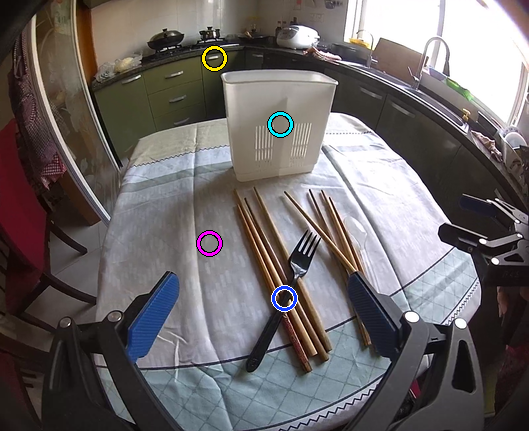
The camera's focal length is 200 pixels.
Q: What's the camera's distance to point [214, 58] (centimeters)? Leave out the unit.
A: 122.9
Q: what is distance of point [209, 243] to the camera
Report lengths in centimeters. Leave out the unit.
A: 24.4
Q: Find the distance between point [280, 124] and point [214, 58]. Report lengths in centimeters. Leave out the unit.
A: 156.6
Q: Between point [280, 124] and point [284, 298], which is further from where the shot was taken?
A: point [280, 124]
